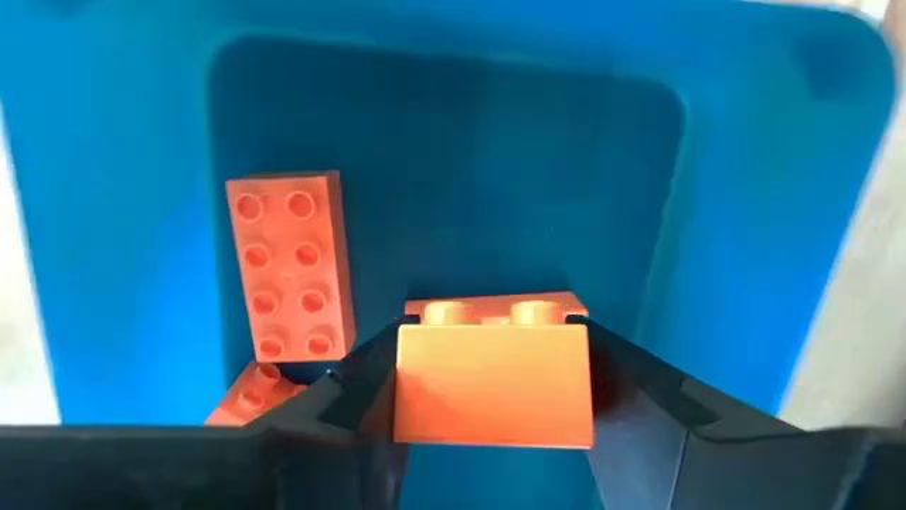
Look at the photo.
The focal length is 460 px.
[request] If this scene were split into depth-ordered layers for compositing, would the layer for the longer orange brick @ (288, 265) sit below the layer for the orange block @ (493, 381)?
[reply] yes
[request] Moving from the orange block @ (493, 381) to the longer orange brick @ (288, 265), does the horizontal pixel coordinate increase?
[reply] no
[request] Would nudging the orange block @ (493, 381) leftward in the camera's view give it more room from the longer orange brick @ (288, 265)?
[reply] no
